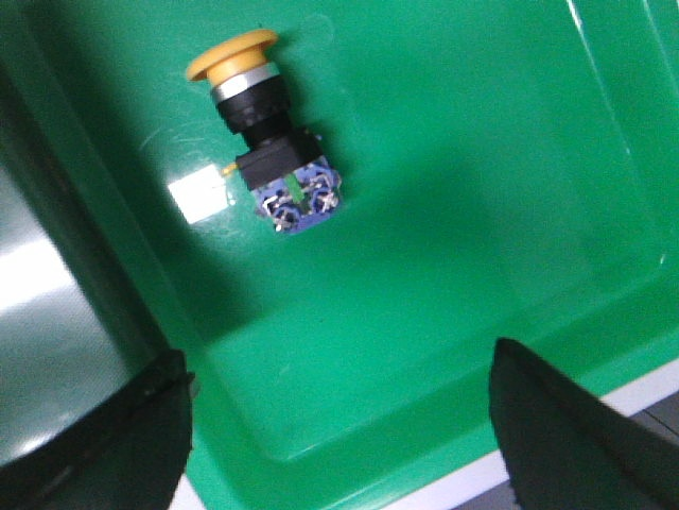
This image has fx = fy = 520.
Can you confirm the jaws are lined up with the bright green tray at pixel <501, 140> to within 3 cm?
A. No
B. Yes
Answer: A. No
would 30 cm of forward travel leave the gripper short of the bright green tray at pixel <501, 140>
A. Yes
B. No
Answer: B. No
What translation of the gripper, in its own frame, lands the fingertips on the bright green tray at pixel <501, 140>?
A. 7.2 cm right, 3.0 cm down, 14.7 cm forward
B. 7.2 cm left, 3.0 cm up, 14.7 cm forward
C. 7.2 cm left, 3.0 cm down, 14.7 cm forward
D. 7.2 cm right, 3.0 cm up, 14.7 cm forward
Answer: D. 7.2 cm right, 3.0 cm up, 14.7 cm forward
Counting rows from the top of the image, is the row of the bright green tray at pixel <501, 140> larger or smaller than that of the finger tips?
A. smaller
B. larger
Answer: A. smaller
